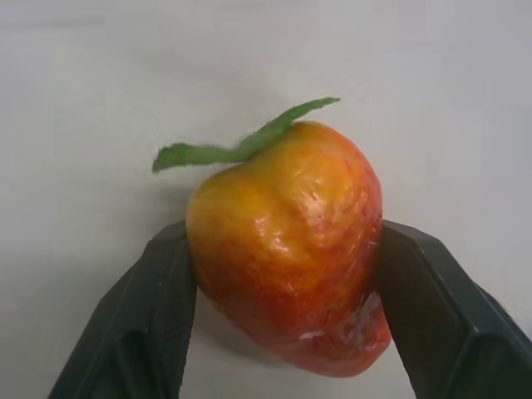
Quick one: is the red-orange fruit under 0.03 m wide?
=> no
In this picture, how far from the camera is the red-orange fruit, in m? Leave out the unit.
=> 0.071
